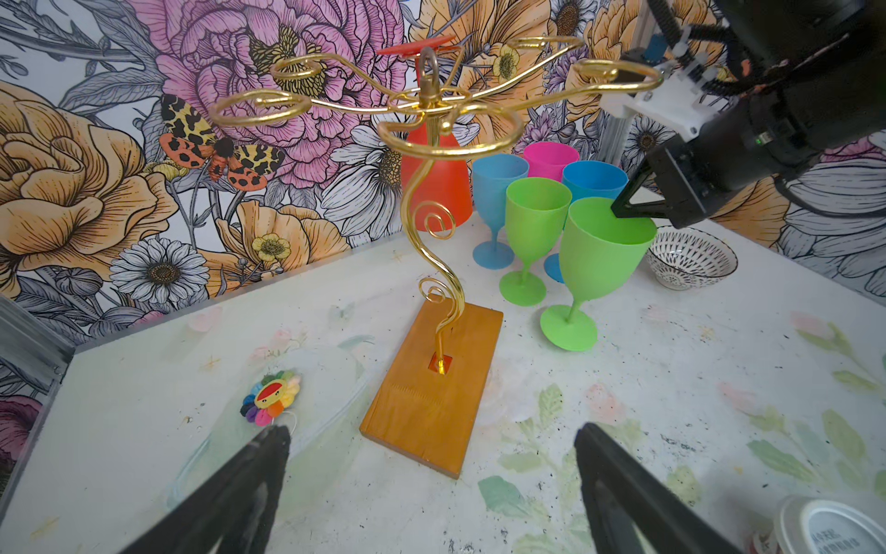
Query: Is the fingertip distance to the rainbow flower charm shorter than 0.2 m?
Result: Nope
